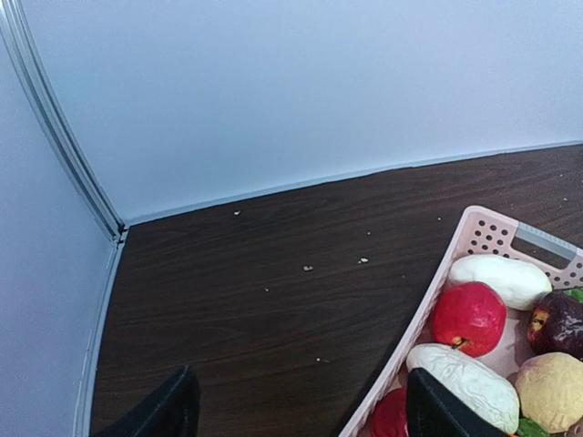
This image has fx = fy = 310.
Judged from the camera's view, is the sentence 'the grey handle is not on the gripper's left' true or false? true
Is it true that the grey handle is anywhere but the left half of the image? yes
